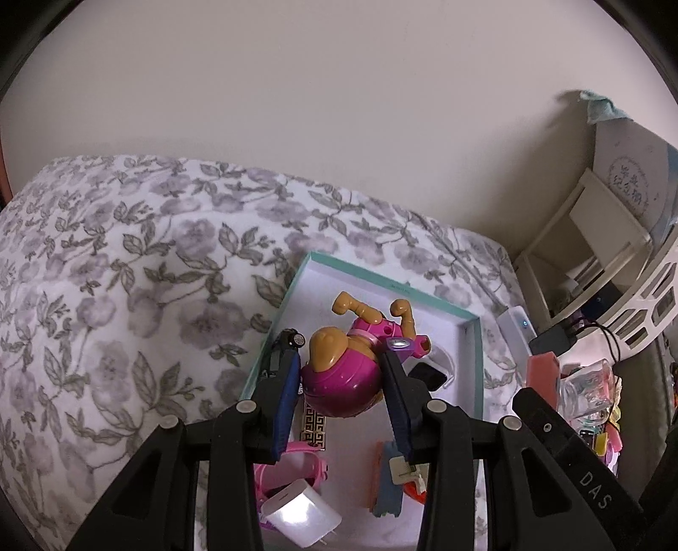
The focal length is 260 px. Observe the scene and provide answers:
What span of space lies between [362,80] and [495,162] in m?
0.283

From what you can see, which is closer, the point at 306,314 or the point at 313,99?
the point at 306,314

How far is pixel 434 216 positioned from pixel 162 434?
53.2 centimetres

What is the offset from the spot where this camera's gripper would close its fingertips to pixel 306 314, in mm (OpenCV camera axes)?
(-33, -10, 145)

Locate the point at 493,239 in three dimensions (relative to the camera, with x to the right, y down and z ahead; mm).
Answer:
(354, -118, 511)

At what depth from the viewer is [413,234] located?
0.415 m

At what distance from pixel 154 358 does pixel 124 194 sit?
0.316m

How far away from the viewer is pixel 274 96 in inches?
13.31

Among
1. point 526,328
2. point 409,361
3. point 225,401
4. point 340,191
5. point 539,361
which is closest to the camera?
point 539,361

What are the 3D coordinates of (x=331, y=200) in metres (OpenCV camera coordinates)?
(-0.011, -0.149, 0.409)

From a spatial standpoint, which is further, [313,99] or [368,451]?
[313,99]

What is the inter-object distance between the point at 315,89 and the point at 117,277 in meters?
0.400

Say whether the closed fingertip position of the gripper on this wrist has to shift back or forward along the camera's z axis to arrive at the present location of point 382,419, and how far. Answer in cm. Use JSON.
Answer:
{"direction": "forward", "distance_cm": 9.8}

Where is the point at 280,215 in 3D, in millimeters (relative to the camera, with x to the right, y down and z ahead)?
(-83, -110, 359)

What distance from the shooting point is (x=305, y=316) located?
0.898ft

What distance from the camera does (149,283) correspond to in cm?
24.5

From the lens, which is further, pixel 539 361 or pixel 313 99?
pixel 313 99

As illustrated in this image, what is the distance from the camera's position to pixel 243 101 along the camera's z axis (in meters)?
0.343

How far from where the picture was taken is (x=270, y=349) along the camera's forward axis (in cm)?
22.1

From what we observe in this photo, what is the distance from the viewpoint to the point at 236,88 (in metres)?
0.323

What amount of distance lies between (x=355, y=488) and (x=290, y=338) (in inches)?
5.91

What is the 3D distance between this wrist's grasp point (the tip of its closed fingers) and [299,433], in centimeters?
12.0

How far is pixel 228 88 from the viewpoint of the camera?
12.67 inches

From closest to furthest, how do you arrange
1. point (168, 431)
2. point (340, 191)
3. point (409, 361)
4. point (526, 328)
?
point (168, 431) < point (409, 361) < point (526, 328) < point (340, 191)

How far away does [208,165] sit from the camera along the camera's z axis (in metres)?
0.396

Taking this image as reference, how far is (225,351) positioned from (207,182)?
294 millimetres

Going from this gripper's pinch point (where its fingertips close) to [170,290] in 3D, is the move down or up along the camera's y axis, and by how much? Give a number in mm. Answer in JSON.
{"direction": "up", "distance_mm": 36}
